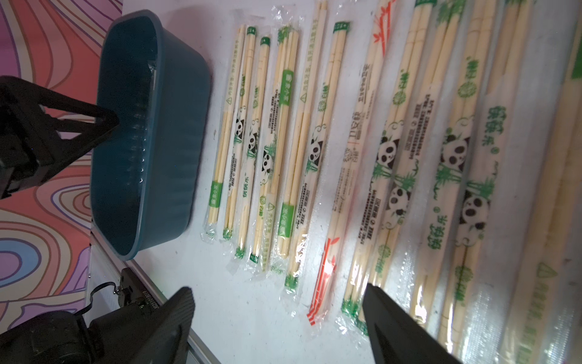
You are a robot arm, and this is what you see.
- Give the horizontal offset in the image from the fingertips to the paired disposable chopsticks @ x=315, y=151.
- right: 2.4 cm
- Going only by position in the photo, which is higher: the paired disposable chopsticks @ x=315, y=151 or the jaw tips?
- the paired disposable chopsticks @ x=315, y=151
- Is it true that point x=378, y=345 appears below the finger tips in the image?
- yes
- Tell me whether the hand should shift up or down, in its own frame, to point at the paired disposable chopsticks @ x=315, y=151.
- up
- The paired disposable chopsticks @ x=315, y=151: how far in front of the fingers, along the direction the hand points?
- ~9.5 cm
